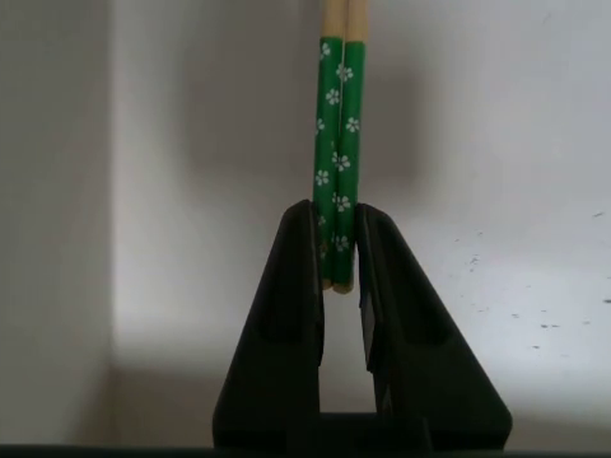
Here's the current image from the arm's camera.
### Is it pixel 577,388 or pixel 575,61 that's closer to the camera?
pixel 575,61

### How far is pixel 241,288 from where the picture was taken? No need to be exact.
19 centimetres

### How far into the scene is pixel 600,425, counting from the camera? No need to be exact.
19 centimetres

### What depth would a depth sensor at the camera report for pixel 491,210? No need to be exact.
17 centimetres

### distance from camera to pixel 423,209? No need to be exact.
17 centimetres

